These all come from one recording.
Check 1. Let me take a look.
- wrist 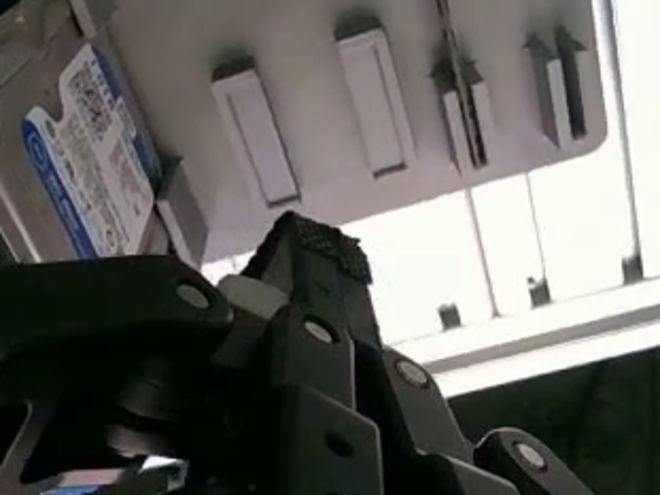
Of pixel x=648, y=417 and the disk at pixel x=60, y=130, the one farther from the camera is pixel x=648, y=417.
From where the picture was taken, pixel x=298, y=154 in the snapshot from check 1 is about 33.1 cm away.
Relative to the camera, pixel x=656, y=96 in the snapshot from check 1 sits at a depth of 33.9 cm.
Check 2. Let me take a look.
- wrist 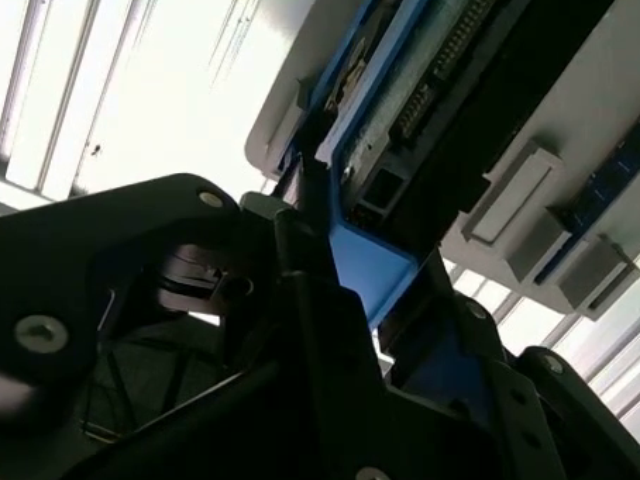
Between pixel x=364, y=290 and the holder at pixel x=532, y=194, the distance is 17.7 cm.
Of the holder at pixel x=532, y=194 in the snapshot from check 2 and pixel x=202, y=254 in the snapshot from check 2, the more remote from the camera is the holder at pixel x=532, y=194 in the snapshot from check 2.
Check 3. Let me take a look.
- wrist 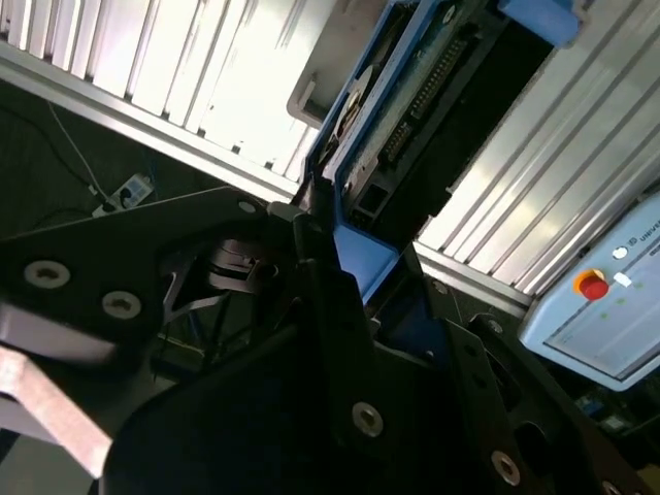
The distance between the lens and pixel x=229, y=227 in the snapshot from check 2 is 10.6 cm.
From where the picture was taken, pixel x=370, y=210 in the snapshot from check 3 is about 11.5 cm away.
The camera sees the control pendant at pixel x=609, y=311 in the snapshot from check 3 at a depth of 53.3 cm.
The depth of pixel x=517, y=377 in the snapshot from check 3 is 10.4 cm.
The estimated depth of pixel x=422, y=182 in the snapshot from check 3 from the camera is 10.9 cm.
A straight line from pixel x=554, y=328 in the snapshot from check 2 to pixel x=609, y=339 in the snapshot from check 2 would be 3.6 cm long.
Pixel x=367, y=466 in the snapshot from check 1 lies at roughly 9.2 cm from the camera.
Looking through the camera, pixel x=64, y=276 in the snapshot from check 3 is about 6.5 cm away.
